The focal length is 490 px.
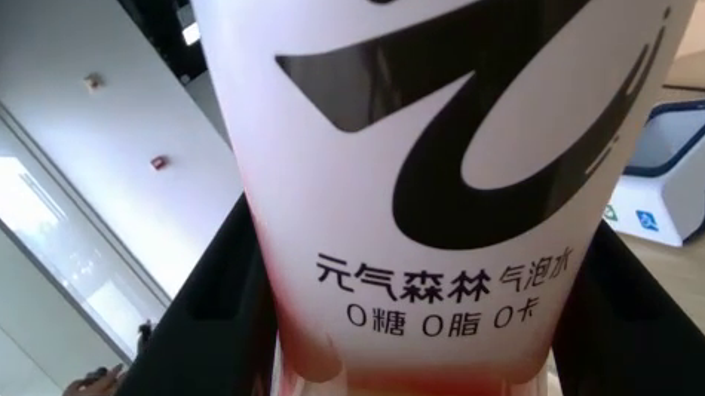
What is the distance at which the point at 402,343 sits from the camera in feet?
0.254

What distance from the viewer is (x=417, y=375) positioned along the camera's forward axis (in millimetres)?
82

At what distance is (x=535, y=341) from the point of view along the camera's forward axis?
8.2 centimetres

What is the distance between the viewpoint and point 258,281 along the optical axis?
88mm

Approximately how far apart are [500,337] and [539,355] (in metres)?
0.015

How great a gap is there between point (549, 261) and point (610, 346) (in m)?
0.017

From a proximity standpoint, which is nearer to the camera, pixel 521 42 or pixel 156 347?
pixel 521 42

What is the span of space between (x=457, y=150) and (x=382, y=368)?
0.043m

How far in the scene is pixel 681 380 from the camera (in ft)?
0.218

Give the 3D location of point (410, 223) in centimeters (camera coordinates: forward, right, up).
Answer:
(6.4, 0.8, -0.3)

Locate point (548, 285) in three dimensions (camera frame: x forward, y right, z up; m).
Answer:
(0.074, 0.031, -0.014)

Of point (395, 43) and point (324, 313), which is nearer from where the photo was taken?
point (395, 43)

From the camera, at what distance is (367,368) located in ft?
0.271

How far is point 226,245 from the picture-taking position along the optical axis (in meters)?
0.095

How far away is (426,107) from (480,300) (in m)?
0.033

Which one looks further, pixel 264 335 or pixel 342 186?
pixel 264 335

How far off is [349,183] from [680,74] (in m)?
0.726

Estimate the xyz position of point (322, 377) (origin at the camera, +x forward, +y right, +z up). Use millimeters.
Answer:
(88, -5, -33)

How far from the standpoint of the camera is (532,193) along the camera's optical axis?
6.2 centimetres

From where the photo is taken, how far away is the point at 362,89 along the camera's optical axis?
54 mm

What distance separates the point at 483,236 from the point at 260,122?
0.033 m
